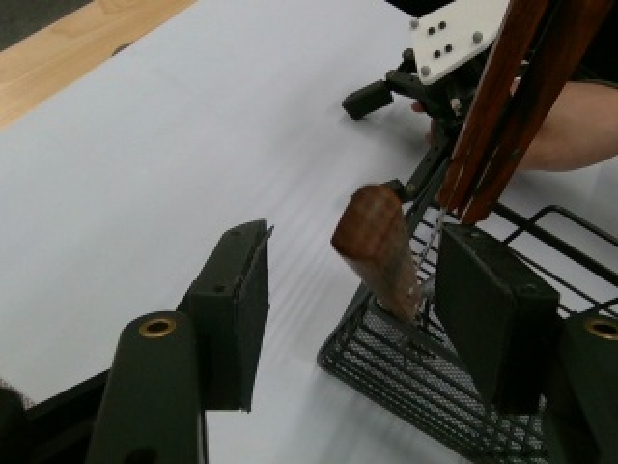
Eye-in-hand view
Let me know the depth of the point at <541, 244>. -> 351 millimetres
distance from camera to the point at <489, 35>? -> 236 millimetres
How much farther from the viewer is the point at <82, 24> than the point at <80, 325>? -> 137 millimetres
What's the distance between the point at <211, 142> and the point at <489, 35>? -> 209 millimetres
